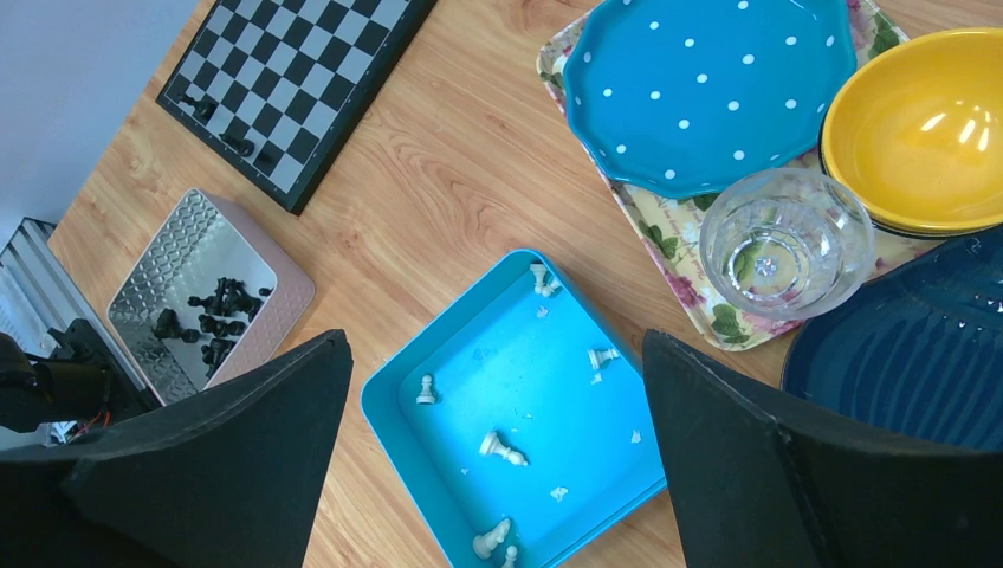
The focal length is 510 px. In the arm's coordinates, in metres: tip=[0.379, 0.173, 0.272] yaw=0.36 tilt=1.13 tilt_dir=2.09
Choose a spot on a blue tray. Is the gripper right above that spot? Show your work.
Blue tray: pixel (503, 355)
Going straight down, the gripper lands at: (603, 374)
Gap right in the picture ≈ -0.080 m
Gap up in the picture ≈ 0.016 m
Picture right, in the arm's axes = (cos(yaw), sin(yaw)) = (cos(0.36), sin(0.36)) = (0.936, 0.352)
Picture up, in the arm's axes = (-sin(yaw), cos(yaw)) = (-0.352, 0.936)
Move = gap right * picture right + gap up * picture up = -0.080 * (0.936, 0.352) + 0.016 * (-0.352, 0.936) = (-0.081, -0.013) m
Goal = tip + move = (0.379, 0.173) + (-0.081, -0.013) = (0.298, 0.160) m
Distance to move = sqrt((-0.081)^2 + (-0.013)^2) = 0.082 m
Lined up (within 0.02 m)? 0.082 >= 0.02, so no
